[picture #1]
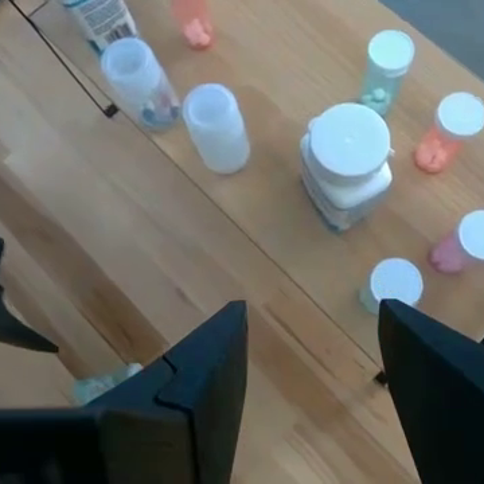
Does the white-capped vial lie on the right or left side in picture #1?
right

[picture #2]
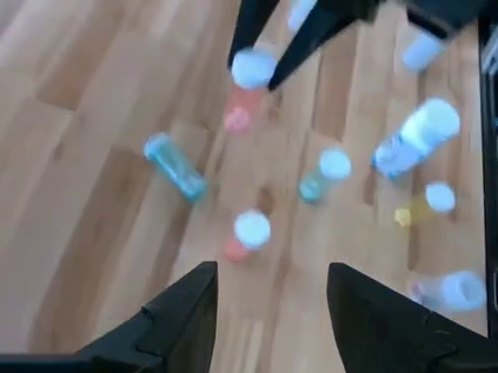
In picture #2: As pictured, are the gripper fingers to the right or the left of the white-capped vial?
left

